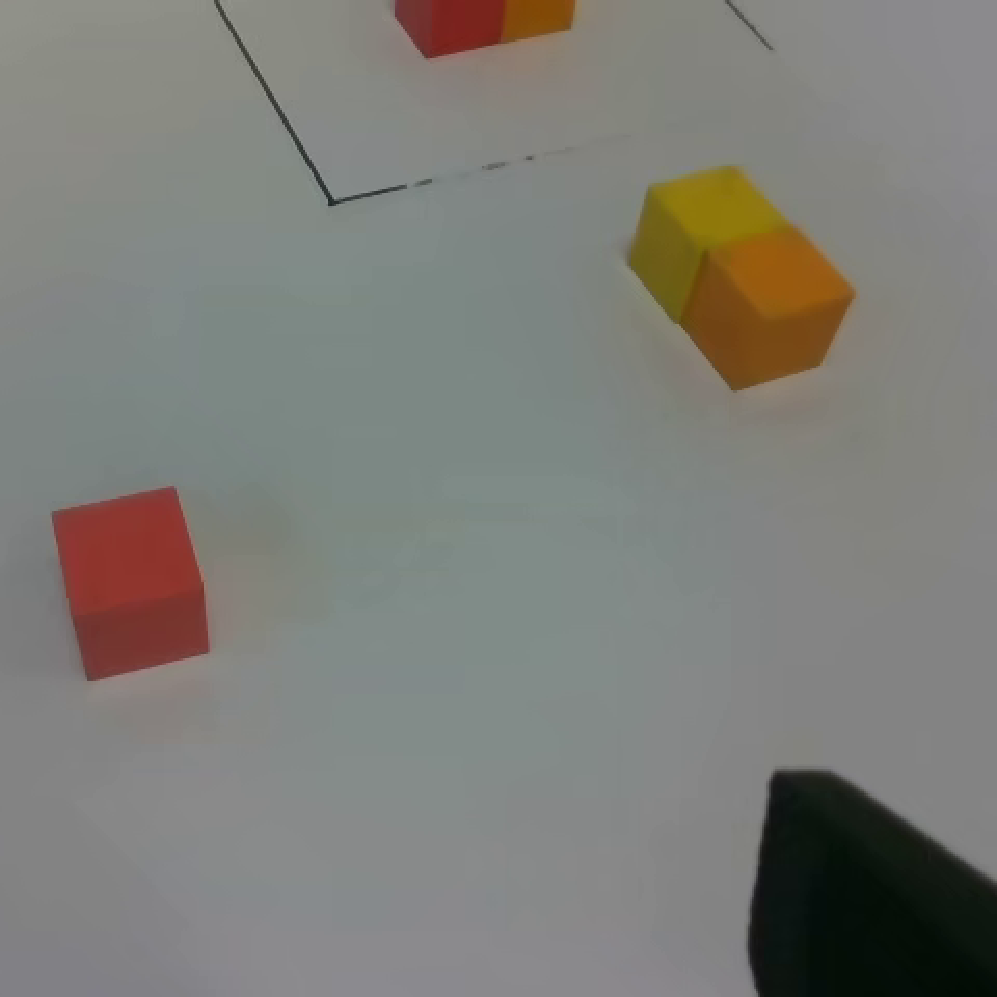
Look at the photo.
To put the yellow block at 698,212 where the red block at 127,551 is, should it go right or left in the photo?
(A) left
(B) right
A
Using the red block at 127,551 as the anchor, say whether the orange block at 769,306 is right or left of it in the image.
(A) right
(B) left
A
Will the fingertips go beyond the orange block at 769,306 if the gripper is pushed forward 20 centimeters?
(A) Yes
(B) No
B
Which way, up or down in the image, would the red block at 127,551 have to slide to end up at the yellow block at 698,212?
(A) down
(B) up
B
